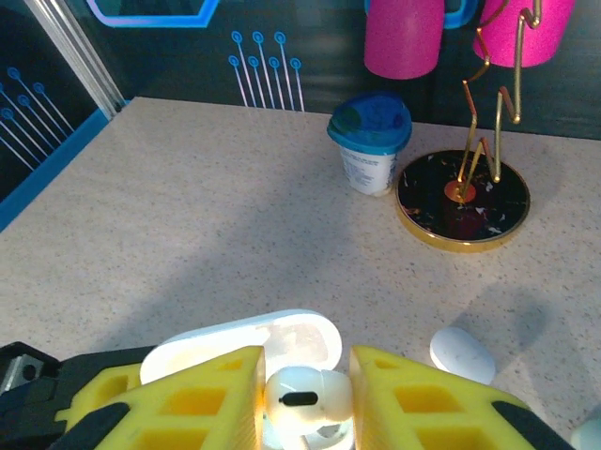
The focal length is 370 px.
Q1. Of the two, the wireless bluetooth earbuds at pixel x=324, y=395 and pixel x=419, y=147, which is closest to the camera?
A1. wireless bluetooth earbuds at pixel x=324, y=395

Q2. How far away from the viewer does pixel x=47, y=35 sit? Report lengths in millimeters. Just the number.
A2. 644

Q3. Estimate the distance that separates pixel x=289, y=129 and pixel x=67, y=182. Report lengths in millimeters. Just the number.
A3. 386

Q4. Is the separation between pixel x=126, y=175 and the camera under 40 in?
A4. yes

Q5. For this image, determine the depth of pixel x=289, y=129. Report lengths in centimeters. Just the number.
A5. 60.3

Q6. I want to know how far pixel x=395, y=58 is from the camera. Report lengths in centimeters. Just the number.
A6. 38.9

